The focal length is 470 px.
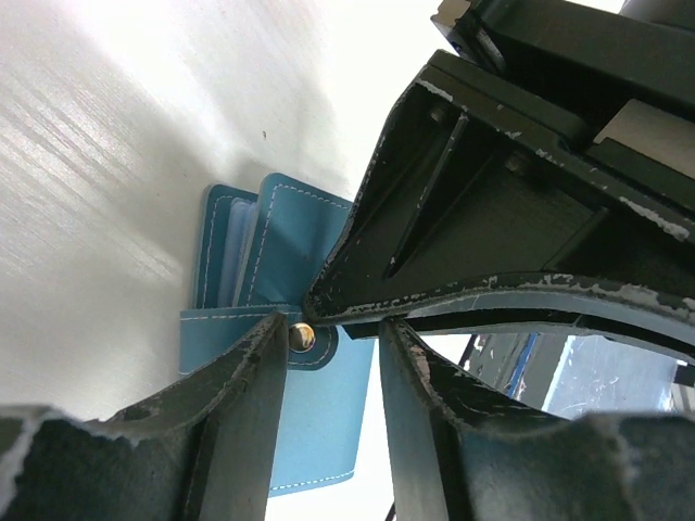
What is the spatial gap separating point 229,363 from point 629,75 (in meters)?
0.092

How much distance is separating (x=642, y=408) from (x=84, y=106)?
638 mm

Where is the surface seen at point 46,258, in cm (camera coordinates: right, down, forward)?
(-7.8, 0.0, 11.7)

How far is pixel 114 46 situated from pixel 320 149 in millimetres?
77

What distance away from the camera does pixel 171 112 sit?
136 mm

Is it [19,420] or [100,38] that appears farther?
[100,38]

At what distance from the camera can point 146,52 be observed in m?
0.130

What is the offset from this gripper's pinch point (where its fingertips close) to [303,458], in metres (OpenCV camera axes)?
(-0.010, 0.052, 0.018)

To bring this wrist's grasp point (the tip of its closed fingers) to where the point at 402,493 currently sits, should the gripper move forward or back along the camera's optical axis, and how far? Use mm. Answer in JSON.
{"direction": "back", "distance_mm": 52}

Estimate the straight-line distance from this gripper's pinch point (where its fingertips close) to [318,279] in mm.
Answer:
13

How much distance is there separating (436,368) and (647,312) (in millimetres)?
39

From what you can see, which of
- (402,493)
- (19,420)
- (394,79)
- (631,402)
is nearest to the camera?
(19,420)

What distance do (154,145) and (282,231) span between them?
1.76 inches

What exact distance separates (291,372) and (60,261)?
0.254ft

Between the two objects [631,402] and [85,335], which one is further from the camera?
[631,402]

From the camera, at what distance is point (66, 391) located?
124mm

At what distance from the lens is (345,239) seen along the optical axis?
0.473ft

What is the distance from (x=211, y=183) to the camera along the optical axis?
14.8 centimetres

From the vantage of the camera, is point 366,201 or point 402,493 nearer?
point 402,493

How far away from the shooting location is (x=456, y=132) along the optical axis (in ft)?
0.366

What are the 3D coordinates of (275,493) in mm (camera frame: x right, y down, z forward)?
(-25, 81, 160)

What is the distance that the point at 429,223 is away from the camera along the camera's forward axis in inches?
4.85

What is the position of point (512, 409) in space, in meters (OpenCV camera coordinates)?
(0.026, 0.023, 0.074)

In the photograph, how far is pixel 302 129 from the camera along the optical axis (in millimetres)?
172

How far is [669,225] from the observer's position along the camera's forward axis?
0.074 metres

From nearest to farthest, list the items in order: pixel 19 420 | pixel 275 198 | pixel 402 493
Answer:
pixel 19 420 < pixel 402 493 < pixel 275 198

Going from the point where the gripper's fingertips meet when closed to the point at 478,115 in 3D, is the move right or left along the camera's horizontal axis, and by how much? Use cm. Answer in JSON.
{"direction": "right", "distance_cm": 3.6}
